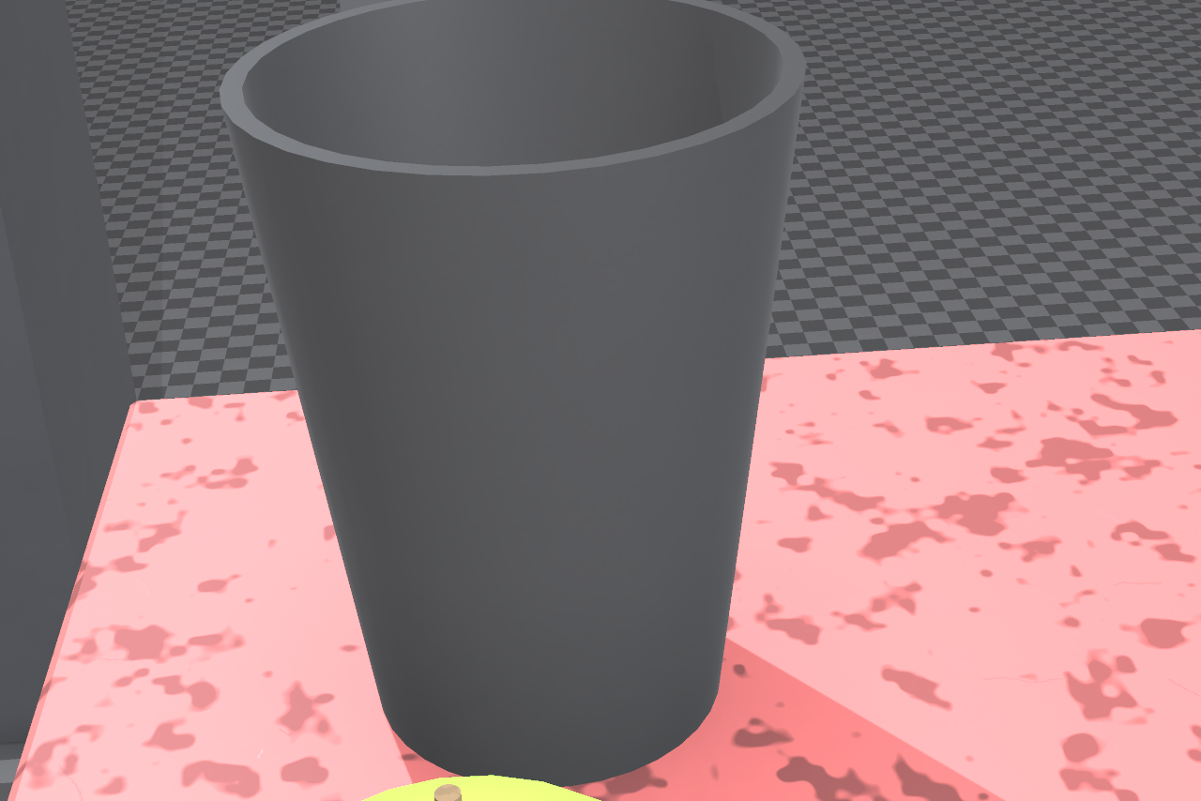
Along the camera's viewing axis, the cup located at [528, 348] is 0.2 meters out.
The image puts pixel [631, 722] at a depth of 0.3 meters.
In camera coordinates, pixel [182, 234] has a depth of 2.8 meters.
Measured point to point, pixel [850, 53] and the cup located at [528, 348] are 3.3 meters apart.
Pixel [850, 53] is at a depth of 3.4 meters.
